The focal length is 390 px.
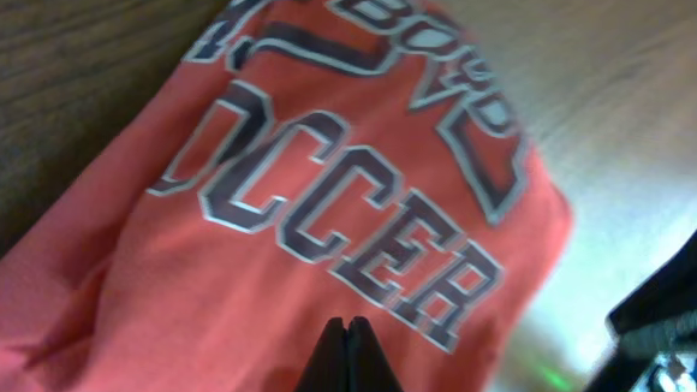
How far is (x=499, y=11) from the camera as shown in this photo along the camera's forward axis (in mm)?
227

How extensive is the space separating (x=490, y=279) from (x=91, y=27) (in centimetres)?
19.4

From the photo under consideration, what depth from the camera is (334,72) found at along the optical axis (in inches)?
5.75

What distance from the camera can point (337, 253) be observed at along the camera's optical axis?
0.537 feet

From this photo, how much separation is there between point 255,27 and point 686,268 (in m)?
0.171

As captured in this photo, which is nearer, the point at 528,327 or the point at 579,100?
the point at 579,100

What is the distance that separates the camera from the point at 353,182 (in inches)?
6.12

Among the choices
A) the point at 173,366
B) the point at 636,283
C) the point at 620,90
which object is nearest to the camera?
the point at 173,366

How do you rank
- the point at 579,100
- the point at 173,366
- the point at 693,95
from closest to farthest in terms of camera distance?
the point at 173,366, the point at 579,100, the point at 693,95

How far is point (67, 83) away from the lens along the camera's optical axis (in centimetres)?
13.5

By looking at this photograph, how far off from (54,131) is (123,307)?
0.221ft

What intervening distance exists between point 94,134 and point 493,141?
0.163m

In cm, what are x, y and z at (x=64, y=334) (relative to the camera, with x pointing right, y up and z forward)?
(-9.3, -4.6, 12.7)

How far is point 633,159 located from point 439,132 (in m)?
0.285

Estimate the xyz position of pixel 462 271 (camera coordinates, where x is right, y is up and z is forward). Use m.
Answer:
(0.053, -0.035, 0.183)

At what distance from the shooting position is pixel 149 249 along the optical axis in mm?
123

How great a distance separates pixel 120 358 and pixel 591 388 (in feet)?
1.558

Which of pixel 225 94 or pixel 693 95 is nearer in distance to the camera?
pixel 225 94

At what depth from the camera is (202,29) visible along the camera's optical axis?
152mm

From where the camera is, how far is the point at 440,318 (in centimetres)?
18.6

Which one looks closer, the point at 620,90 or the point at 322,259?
the point at 322,259

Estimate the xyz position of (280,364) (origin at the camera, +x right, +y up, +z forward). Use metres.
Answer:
(-0.029, -0.072, 0.165)

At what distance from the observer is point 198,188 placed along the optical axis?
130mm
